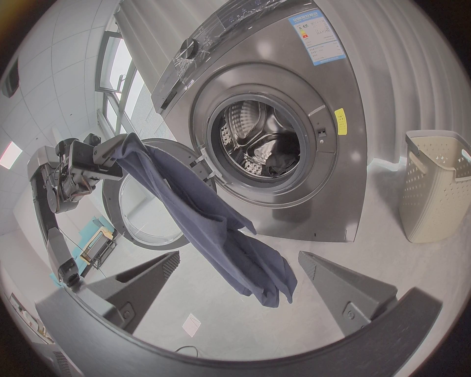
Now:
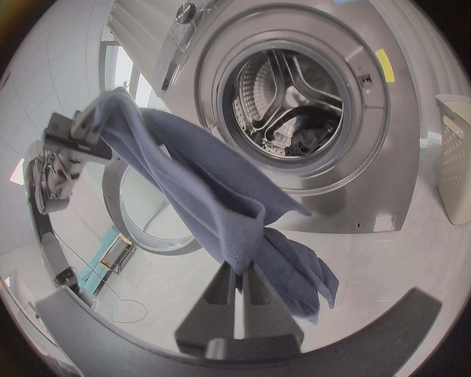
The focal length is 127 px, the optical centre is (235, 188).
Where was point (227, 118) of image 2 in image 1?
[214, 143]
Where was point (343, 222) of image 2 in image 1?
[302, 230]
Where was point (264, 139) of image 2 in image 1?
[246, 154]
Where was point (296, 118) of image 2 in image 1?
[274, 141]
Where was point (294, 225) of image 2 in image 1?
[265, 230]
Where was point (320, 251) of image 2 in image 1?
[284, 253]
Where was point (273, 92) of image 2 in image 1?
[257, 117]
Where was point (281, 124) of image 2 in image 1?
[261, 144]
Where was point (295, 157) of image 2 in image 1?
[266, 177]
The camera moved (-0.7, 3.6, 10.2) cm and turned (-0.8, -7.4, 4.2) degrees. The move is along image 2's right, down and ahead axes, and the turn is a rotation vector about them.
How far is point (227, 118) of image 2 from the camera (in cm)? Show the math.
Match in image 1: (214, 143)
Lens distortion: too large to triangulate
Depth by eye: about 33.1 cm
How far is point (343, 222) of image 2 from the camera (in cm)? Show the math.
Match in image 1: (302, 230)
Lens distortion: too large to triangulate
Depth by eye: about 33.0 cm
